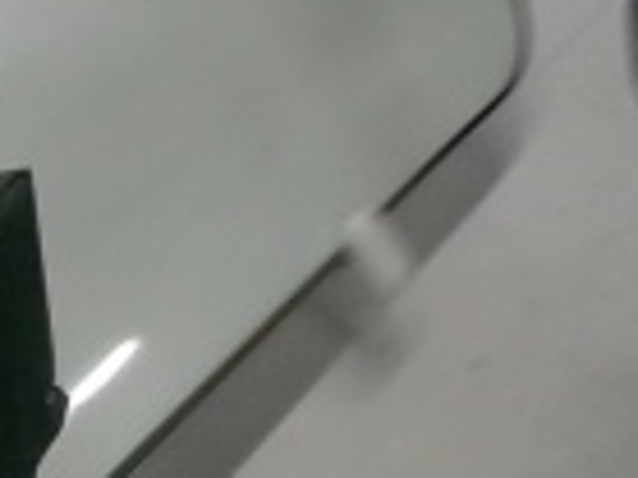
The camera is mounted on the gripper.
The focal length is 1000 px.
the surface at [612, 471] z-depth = 25.7 cm
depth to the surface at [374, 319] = 27.3 cm
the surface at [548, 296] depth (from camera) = 29.6 cm
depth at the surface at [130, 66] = 22.7 cm
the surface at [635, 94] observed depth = 37.0 cm
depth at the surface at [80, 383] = 20.2 cm
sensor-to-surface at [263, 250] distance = 23.8 cm
